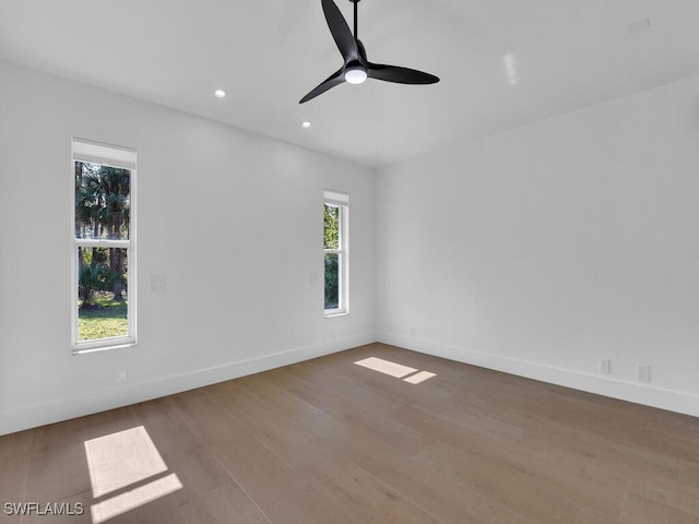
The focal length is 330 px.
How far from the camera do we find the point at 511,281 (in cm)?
399

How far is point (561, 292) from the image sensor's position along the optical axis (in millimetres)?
3590

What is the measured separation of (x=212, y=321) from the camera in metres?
3.66

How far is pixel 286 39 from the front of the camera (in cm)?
235

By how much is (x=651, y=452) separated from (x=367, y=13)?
3.52 metres

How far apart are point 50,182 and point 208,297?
1643mm

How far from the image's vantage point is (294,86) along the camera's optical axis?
298 centimetres

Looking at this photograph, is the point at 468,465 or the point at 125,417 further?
the point at 125,417

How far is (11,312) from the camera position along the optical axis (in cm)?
259

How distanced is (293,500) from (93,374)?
7.27 feet

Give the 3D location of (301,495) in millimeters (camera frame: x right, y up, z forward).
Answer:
(-274, -1345, 1931)

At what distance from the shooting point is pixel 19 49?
2441 millimetres

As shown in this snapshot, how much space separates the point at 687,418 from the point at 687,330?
74cm

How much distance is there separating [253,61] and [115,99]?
1.47 metres

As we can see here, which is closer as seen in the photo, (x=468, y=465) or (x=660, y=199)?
(x=468, y=465)

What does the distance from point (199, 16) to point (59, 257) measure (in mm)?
2212

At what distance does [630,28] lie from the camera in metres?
2.24

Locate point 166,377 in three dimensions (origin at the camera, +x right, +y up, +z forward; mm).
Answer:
(-1818, -1145, 3326)

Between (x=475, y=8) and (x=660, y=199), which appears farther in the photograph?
(x=660, y=199)

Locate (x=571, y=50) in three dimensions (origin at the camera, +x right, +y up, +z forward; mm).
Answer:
(1647, 1566, 2480)

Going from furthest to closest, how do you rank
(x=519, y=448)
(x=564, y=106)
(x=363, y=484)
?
1. (x=564, y=106)
2. (x=519, y=448)
3. (x=363, y=484)

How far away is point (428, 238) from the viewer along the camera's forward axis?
484 cm

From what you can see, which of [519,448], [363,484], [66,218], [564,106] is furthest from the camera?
[564,106]
